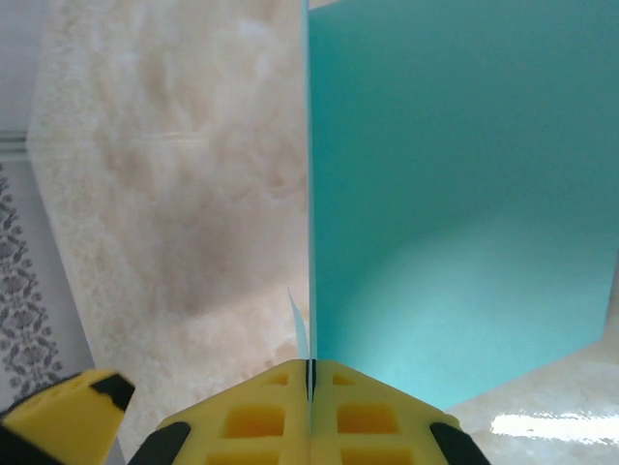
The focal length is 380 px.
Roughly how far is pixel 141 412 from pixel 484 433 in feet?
1.458

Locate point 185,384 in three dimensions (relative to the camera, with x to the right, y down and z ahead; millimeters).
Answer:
(-113, 134, 345)

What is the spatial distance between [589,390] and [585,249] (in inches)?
1.75

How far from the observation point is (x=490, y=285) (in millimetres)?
126

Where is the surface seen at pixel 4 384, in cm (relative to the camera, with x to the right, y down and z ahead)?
(-45.8, 22.1, 56.5)

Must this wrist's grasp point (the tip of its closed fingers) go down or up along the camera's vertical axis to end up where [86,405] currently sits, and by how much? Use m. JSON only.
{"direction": "down", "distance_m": 0.053}

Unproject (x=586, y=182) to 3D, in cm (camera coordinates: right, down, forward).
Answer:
(7.7, -1.5, 10.4)

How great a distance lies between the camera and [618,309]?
10.6 cm

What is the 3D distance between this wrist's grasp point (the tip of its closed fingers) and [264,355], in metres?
0.154

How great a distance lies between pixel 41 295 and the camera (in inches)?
24.70

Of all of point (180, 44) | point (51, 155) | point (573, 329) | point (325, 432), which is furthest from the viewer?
point (51, 155)

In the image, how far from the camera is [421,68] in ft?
0.424

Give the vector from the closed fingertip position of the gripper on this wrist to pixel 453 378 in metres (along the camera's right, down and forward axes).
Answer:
(0.054, 0.018, 0.050)

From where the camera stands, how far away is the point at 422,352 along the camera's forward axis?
14.7 centimetres

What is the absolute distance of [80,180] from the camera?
17.76 inches

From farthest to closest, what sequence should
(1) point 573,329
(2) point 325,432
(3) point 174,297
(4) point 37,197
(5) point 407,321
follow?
(4) point 37,197, (3) point 174,297, (5) point 407,321, (1) point 573,329, (2) point 325,432

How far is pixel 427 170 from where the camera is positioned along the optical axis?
0.134 meters

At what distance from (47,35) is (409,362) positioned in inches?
20.41

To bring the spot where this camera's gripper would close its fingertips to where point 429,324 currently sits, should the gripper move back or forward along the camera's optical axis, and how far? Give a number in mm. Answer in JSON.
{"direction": "forward", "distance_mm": 50}

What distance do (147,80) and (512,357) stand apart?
28.7 centimetres

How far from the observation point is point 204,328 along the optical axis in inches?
11.55

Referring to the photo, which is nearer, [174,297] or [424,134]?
[424,134]

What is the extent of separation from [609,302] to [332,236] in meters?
0.098

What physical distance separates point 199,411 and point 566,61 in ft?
0.406

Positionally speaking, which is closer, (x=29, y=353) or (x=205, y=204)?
(x=205, y=204)

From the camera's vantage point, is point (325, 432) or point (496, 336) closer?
point (325, 432)

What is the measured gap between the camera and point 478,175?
0.402 feet
